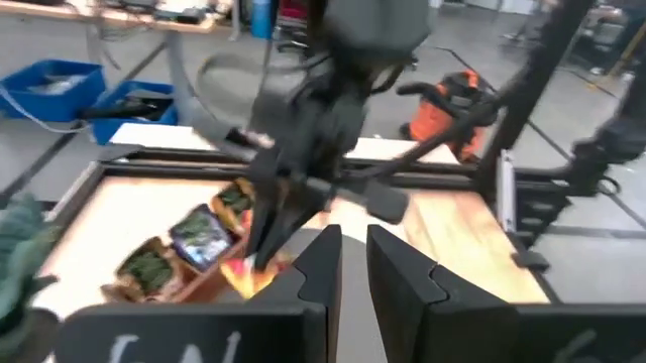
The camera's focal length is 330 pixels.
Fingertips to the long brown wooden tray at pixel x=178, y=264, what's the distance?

about 338mm

